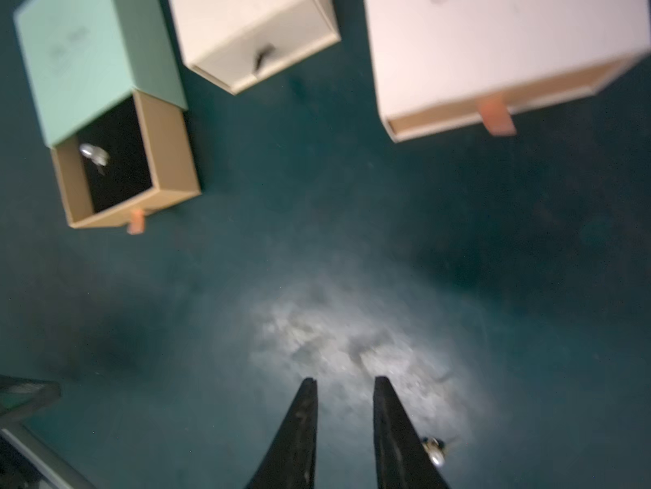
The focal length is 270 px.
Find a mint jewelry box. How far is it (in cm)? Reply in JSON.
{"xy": [97, 48], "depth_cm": 17.5}
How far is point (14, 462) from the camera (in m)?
0.277
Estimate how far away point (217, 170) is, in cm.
19.8
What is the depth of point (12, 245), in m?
0.285
